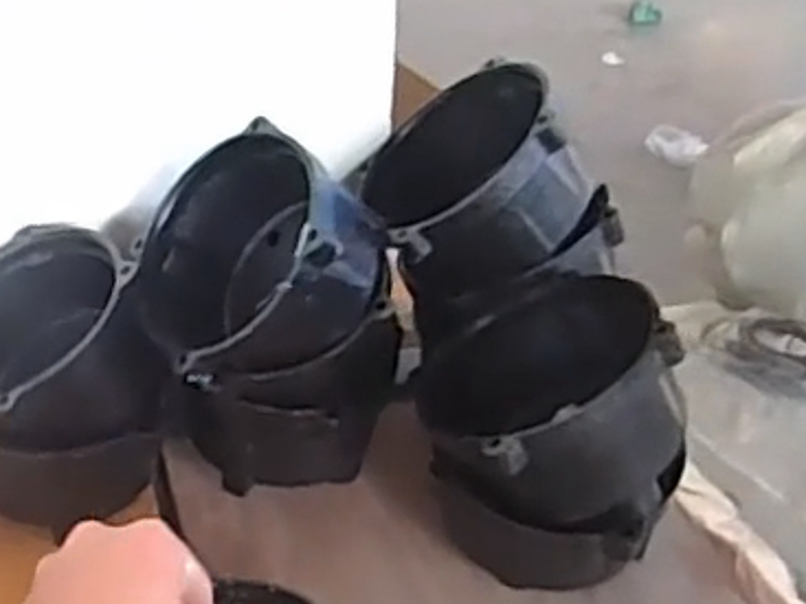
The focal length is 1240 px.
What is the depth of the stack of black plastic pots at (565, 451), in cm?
64.4
